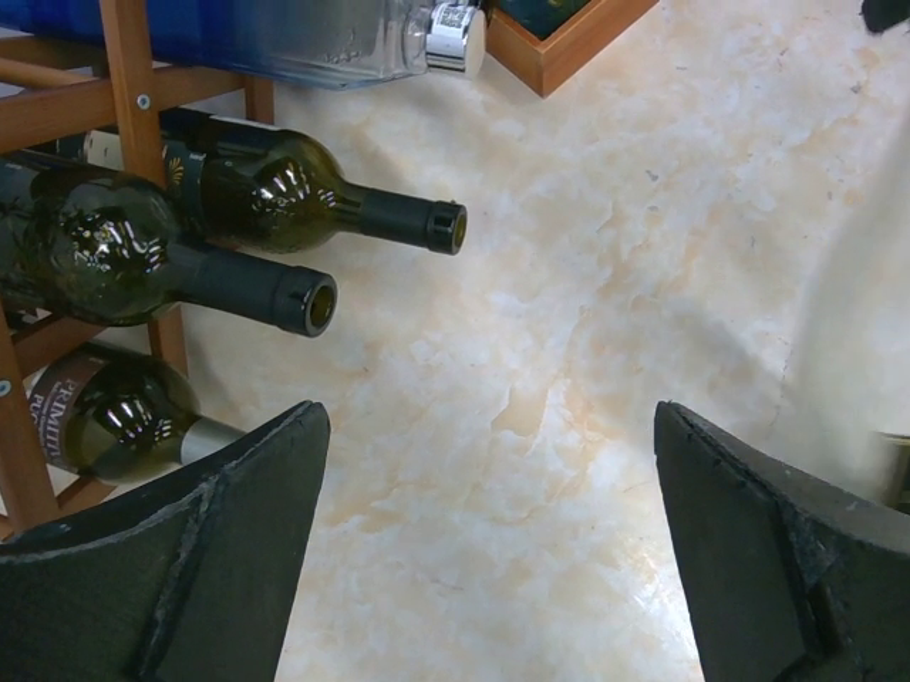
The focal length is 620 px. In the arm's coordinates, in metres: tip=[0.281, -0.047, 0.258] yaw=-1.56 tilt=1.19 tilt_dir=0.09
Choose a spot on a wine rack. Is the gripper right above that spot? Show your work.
Wine rack: pixel (68, 103)
Spot straight below the gripper: (567, 491)
Gap right in the picture ≈ -0.206 m
Gap up in the picture ≈ 0.162 m
Picture right, in the arm's axes = (cos(yaw), sin(yaw)) = (cos(-1.56), sin(-1.56)) = (0.011, -1.000)
Picture up, in the arm's axes = (-sin(yaw), cos(yaw)) = (1.000, 0.011)
Move = gap right × picture right + gap up × picture up = -0.206 × (0.011, -1.000) + 0.162 × (1.000, 0.011) = (0.160, 0.208) m
Target = tip + move = (0.281, -0.047) + (0.160, 0.208) = (0.441, 0.161) m
Distance to move = √(0.160² + 0.208²) = 0.262 m
Lined up (within 0.02 m)? 0.262 ≥ 0.02, so no
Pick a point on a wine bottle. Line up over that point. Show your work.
Wine bottle: pixel (258, 183)
Spot straight below the gripper: (567, 491)
Gap right in the picture ≈ -0.159 m
Gap up in the picture ≈ 0.163 m
Picture right, in the arm's axes = (cos(yaw), sin(yaw)) = (cos(-1.56), sin(-1.56)) = (0.011, -1.000)
Picture up, in the arm's axes = (-sin(yaw), cos(yaw)) = (1.000, 0.011)
Move = gap right × picture right + gap up × picture up = -0.159 × (0.011, -1.000) + 0.163 × (1.000, 0.011) = (0.161, 0.161) m
Target = tip + move = (0.281, -0.047) + (0.161, 0.161) = (0.442, 0.114) m
Distance to move = √(0.161² + 0.161²) = 0.228 m
Lined up before the move (within 0.02 m)? 0.228 ≥ 0.02, so no
